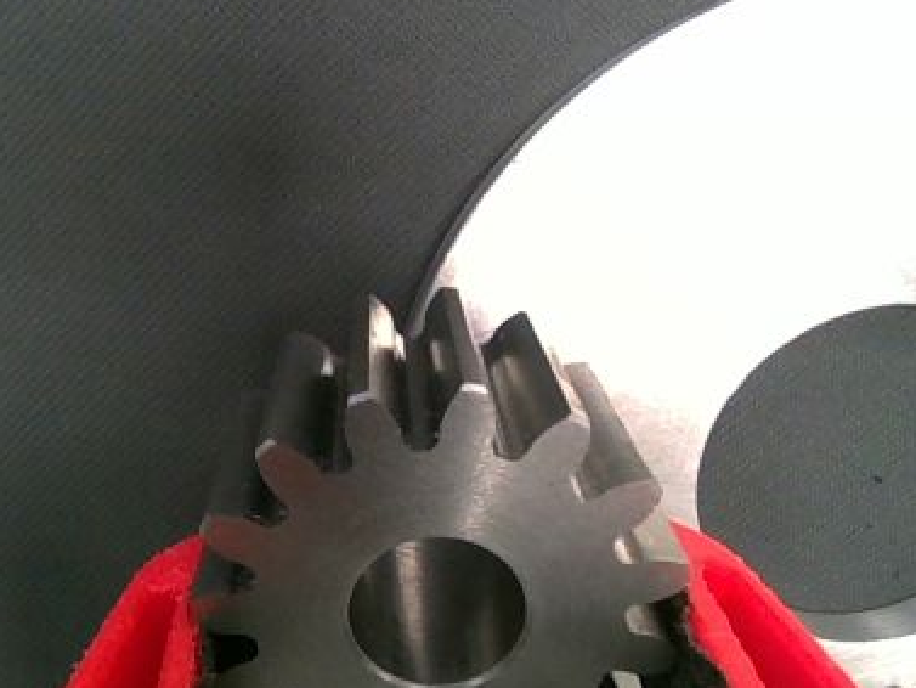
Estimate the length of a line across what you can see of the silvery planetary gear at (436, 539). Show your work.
True size ≈ 4.1 cm
Opposite edges: (204, 557), (667, 522)
Apparent size = √((667 − 204)² + (557 − 522)²) = 464 px
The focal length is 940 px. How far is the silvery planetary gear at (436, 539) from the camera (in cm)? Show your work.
Distance from the camera = focal length × true size / apparent size = 940 × 4.1 / 464 = 8.3 cm
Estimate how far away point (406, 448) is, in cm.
7.5
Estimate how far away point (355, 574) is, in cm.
7.8
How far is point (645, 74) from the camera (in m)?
0.116
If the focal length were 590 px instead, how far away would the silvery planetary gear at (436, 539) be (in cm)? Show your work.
Distance from the camera = focal length × true size / apparent size = 590 × 4.1 / 464 = 5.2 cm
